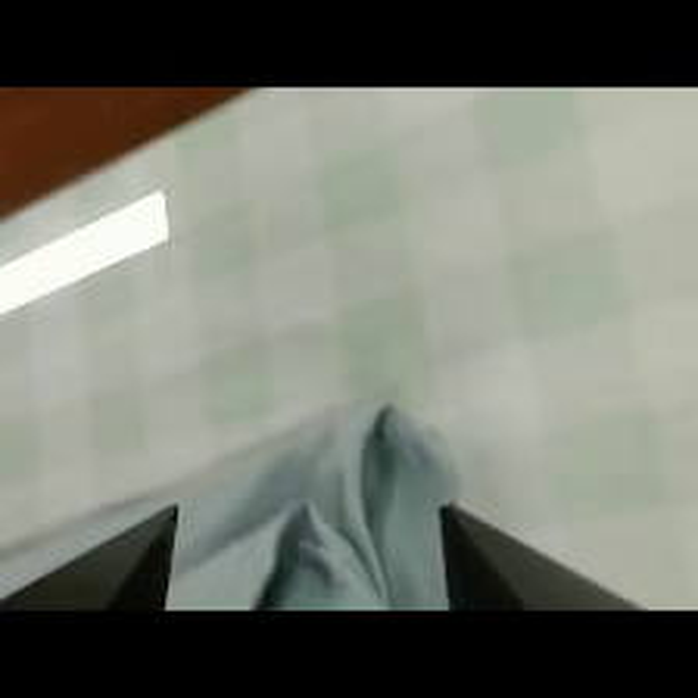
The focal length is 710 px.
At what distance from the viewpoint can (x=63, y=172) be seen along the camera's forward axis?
42.6 cm

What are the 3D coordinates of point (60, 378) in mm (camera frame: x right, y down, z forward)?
(-137, -5, 404)

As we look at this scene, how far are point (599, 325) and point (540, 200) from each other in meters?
0.057

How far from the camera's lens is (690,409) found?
25.5 centimetres

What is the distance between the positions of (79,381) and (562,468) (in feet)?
0.843

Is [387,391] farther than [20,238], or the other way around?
[20,238]

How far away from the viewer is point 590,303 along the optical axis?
0.902 feet

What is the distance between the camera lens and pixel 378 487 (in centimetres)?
30.9

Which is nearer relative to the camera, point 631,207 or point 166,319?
point 631,207

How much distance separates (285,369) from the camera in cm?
33.6

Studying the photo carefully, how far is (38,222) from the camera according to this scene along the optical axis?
0.430 metres

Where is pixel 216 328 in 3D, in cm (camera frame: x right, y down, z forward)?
(-4.3, -3.0, 35.8)

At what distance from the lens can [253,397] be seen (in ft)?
1.125

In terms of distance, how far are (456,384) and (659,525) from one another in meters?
0.091

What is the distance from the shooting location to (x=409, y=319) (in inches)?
12.20

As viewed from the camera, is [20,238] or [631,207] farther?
[20,238]

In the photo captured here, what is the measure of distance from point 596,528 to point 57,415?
0.932 feet

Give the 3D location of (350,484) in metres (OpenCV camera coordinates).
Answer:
(0.021, 0.043, 0.315)

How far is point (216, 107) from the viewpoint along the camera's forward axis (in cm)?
37.6

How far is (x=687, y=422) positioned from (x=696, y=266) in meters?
0.057

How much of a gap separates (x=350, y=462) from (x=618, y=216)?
146 mm
